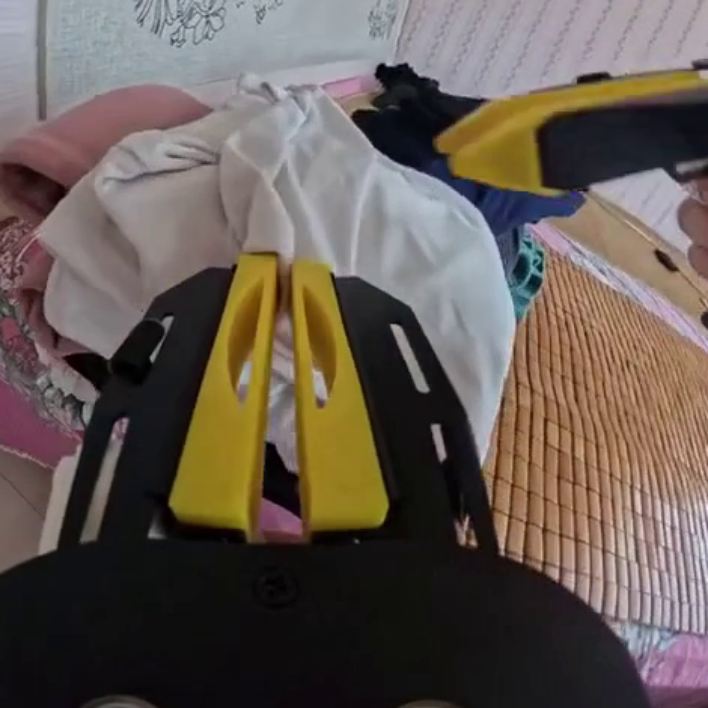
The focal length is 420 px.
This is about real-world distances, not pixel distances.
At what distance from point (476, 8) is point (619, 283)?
4.645 feet

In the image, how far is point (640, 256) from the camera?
135.0cm

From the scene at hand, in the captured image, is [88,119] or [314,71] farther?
[314,71]

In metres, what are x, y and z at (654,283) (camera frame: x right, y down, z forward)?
(0.999, -0.173, 1.215)

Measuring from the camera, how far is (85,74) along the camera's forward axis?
409 millimetres

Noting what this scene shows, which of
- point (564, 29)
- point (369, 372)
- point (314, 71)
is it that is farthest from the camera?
point (564, 29)

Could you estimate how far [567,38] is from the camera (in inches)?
57.23

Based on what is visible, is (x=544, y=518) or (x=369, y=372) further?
(x=544, y=518)

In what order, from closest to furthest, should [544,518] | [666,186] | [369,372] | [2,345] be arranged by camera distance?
[369,372] → [2,345] → [544,518] → [666,186]

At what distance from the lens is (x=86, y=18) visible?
35.2cm

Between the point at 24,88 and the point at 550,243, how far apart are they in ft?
3.820

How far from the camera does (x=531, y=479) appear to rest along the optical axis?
52.0 centimetres

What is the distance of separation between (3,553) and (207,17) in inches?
41.93

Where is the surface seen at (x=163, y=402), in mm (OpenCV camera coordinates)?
(-35, 10, 75)

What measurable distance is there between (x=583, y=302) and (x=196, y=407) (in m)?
0.996

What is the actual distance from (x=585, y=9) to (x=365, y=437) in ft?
7.274

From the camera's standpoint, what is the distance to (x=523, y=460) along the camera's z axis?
0.536 metres

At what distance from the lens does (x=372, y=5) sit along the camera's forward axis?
3.848 ft

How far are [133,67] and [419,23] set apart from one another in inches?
67.22

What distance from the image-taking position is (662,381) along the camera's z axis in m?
0.812

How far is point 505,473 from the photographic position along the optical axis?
0.510m

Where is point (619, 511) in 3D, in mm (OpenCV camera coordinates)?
(378, 239, 539)
